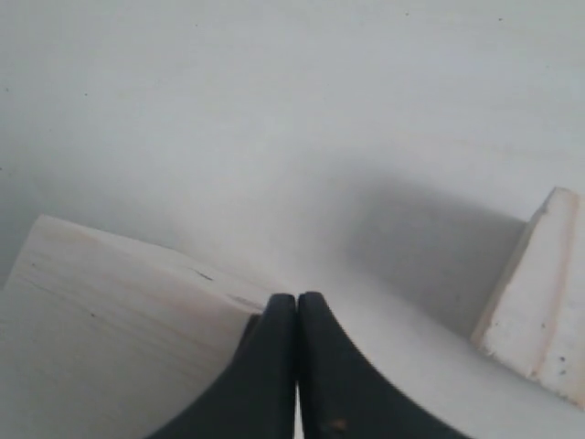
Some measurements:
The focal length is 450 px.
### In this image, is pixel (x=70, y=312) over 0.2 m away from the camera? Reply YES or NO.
NO

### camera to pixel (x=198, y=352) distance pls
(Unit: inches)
4.5 in

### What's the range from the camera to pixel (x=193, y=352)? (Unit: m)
0.114 m

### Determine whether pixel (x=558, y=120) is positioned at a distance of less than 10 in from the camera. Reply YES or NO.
YES

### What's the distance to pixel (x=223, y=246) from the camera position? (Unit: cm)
20.9 cm

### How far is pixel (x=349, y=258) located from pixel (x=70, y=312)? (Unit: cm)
10.6 cm

